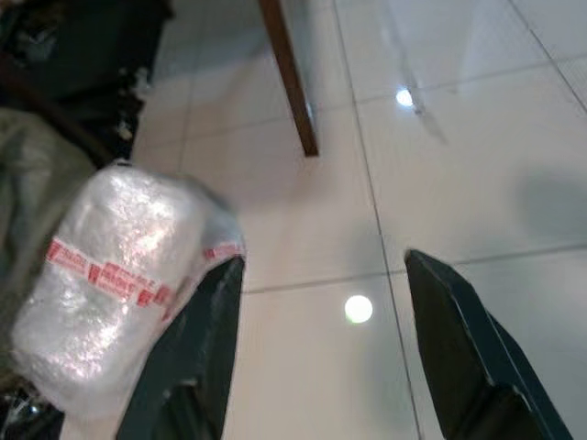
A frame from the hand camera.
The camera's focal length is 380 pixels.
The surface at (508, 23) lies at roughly 1143 millimeters from the camera.
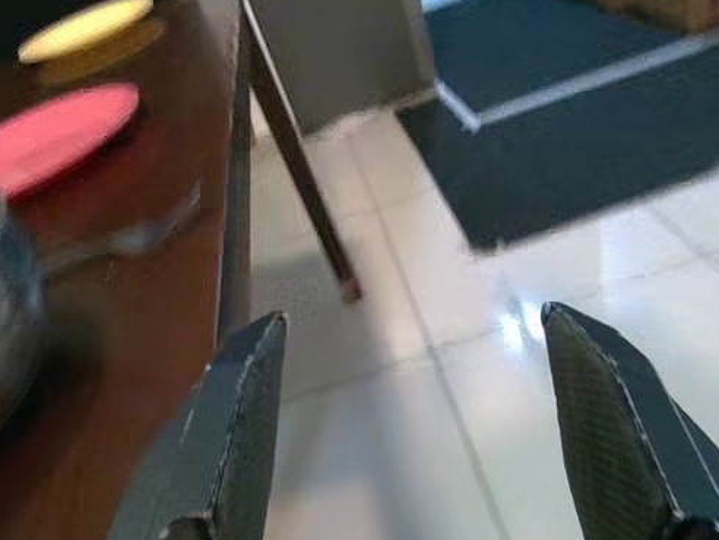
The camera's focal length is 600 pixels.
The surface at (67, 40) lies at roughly 901 millimeters from the camera.
